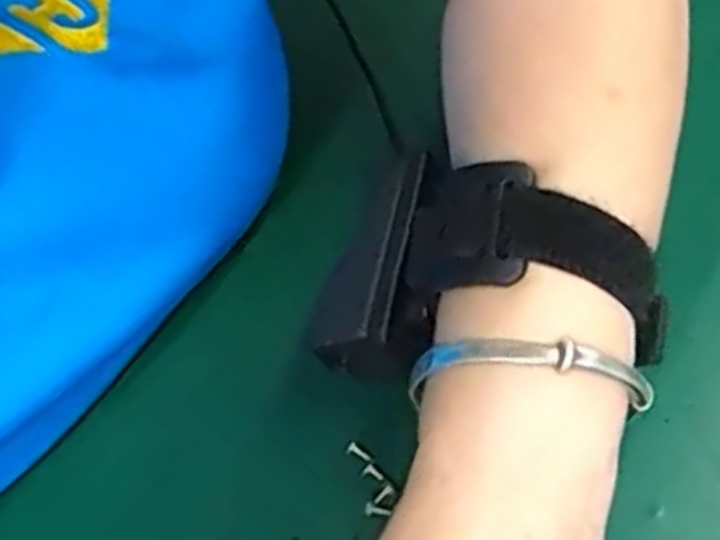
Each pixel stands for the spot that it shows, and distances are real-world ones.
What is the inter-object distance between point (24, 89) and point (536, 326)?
138 millimetres

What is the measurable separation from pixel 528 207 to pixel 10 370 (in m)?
0.16

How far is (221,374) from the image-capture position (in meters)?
0.35

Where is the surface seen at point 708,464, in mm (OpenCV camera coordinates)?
(116, 66, 285)

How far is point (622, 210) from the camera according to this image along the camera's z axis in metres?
0.24

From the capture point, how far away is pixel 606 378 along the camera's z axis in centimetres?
22.6

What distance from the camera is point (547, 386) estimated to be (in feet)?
0.73

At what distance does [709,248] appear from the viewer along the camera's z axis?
1.031 ft

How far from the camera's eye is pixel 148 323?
1.069ft

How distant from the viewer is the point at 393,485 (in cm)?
30.3

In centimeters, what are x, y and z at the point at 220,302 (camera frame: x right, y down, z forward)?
(-4.7, 1.2, 35.6)

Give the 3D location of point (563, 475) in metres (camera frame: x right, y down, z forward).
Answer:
(0.051, 0.052, 0.223)

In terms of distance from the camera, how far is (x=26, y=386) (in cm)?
29.7

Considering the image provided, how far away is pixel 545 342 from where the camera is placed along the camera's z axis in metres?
0.23

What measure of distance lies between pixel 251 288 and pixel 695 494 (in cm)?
17.6

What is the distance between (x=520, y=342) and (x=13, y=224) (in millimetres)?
138

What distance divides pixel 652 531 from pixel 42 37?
220 mm
